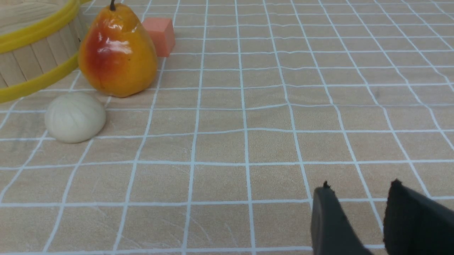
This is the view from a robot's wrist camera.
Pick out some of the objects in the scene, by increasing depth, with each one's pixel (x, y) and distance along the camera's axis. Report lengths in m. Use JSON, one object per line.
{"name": "white round object", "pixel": [75, 117], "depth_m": 0.286}
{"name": "red yellow pear", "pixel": [117, 56], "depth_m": 0.309}
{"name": "yellow rimmed basket", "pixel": [40, 40], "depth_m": 0.340}

